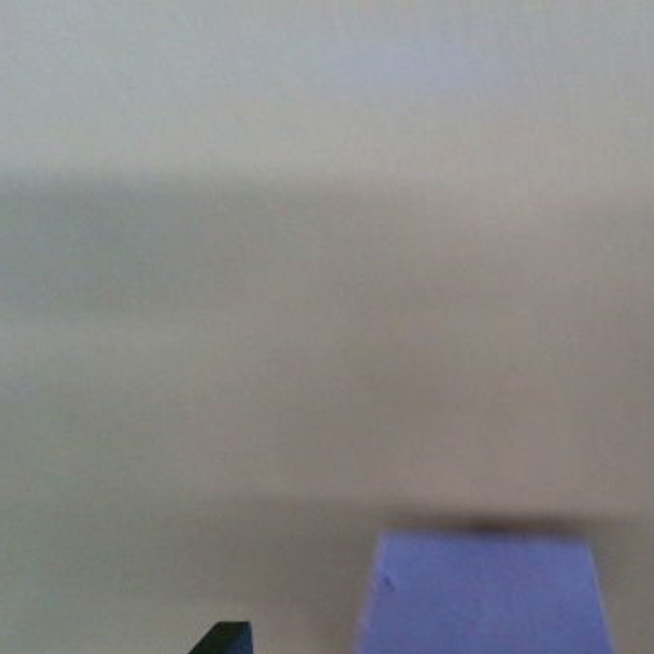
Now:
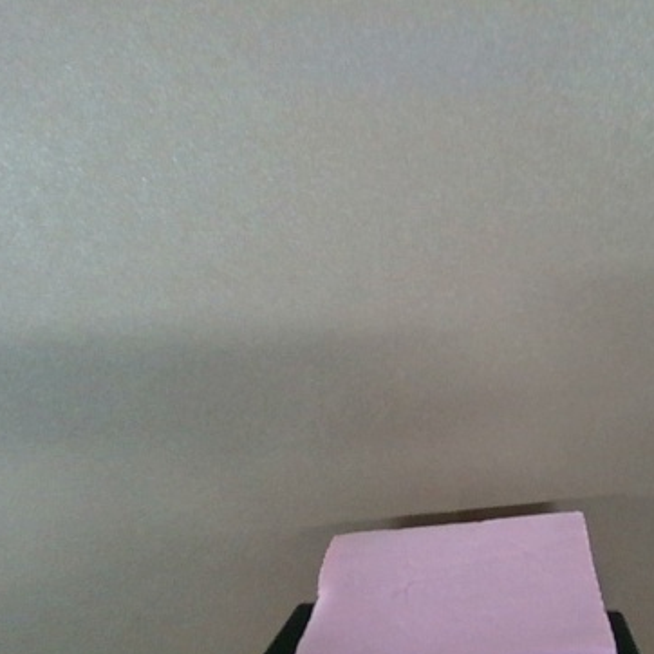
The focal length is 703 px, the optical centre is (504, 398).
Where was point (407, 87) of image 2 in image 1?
out of view
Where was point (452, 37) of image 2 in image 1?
out of view
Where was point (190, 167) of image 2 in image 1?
out of view
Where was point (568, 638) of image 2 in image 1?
moved
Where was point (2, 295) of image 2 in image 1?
out of view
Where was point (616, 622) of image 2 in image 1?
on the gripper
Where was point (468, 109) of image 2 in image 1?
out of view
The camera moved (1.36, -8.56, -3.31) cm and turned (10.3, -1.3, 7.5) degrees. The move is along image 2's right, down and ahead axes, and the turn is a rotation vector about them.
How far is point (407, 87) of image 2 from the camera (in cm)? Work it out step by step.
Match in image 1: out of view, so can't triangulate
Depth by eye ~ 16.4 cm
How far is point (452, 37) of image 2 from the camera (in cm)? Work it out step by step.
Match in image 1: out of view, so can't triangulate
Depth by eye ~ 16.2 cm
